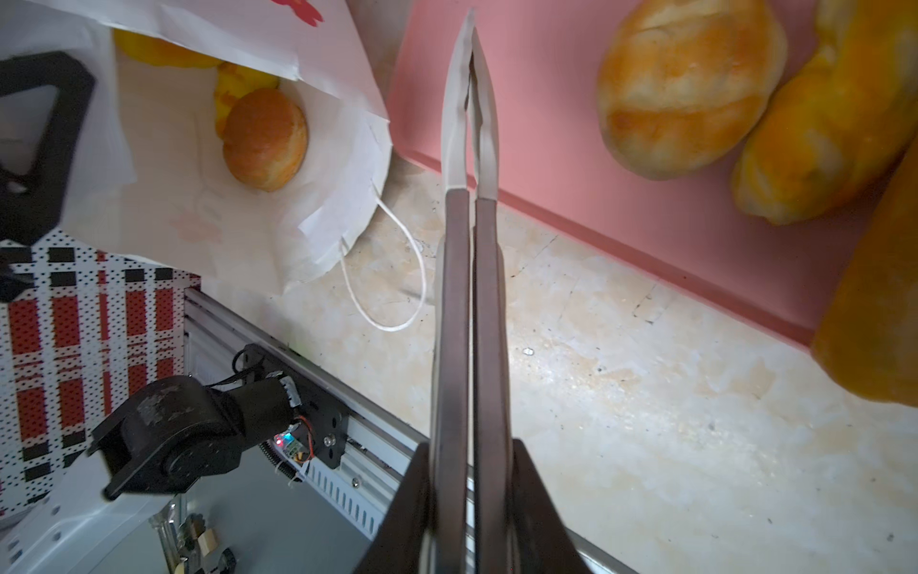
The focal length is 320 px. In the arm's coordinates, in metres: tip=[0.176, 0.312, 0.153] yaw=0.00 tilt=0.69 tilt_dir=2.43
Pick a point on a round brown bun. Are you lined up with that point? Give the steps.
Round brown bun: pixel (264, 146)
Spot straight below the gripper: (575, 352)
Offset right in the image ≈ -0.267 m
Offset up in the image ≈ 0.160 m
Image right, in the arm's axes = (cos(yaw), sin(yaw)) = (cos(0.00), sin(0.00)) = (1.000, 0.000)
Image up, in the arm's axes = (-sin(yaw), cos(yaw)) = (0.000, 1.000)
Move = offset right · image right + offset up · image up = -0.267 · (1.000, 0.000) + 0.160 · (0.000, 1.000) = (-0.267, 0.160) m
Goal = tip + move = (0.176, 0.312) + (-0.267, 0.160) = (-0.091, 0.472) m
Length of the move = √((-0.267)² + 0.160²) = 0.311 m
Lined up (within 0.02 m)? 0.311 ≥ 0.02, so no
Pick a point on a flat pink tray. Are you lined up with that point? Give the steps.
Flat pink tray: pixel (546, 99)
Spot straight below the gripper: (575, 352)
Offset right in the image ≈ -0.017 m
Offset up in the image ≈ 0.157 m
Image right, in the arm's axes = (cos(yaw), sin(yaw)) = (cos(0.00), sin(0.00)) = (1.000, 0.000)
Image up, in the arm's axes = (-sin(yaw), cos(yaw)) = (0.000, 1.000)
Move = offset right · image right + offset up · image up = -0.017 · (1.000, 0.000) + 0.157 · (0.000, 1.000) = (-0.017, 0.157) m
Goal = tip + move = (0.176, 0.312) + (-0.017, 0.157) = (0.159, 0.469) m
Length of the move = √((-0.017)² + 0.157²) = 0.158 m
Lined up (within 0.02 m)? 0.158 ≥ 0.02, so no
